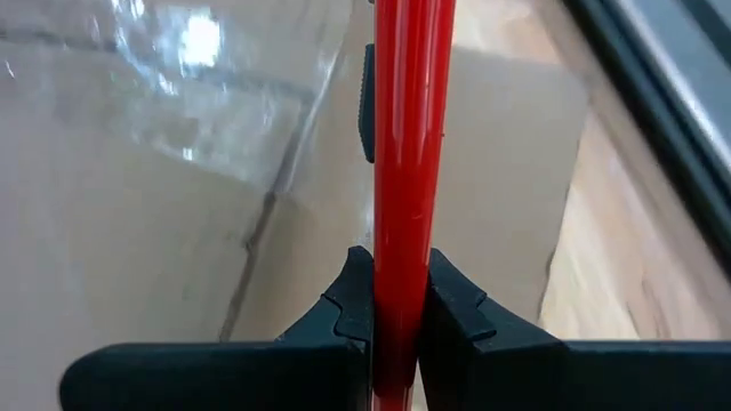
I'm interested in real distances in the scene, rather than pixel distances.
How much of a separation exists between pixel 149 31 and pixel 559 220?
1.096 feet

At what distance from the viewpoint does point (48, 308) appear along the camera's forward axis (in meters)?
0.25

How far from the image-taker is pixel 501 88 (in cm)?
25.0

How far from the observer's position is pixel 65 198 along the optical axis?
270 millimetres

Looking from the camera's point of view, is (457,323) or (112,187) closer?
(457,323)

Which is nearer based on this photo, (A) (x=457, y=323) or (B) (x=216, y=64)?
(A) (x=457, y=323)

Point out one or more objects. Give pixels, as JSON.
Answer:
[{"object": "black slider", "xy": [366, 85]}]

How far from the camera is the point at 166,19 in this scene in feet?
0.96

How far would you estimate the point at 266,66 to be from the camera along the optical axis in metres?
0.27

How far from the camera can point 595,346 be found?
0.04 meters

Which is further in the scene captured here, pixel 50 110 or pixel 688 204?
pixel 50 110

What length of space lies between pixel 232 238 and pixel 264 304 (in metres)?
0.05

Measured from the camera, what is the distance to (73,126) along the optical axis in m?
0.28

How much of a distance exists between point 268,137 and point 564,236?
20.4cm

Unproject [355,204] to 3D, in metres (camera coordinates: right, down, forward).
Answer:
(-0.004, -0.001, 0.244)

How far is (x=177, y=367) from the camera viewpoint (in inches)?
1.39

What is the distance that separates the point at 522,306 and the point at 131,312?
0.25 metres

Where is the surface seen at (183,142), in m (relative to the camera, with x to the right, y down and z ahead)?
(-0.129, -0.047, 0.268)
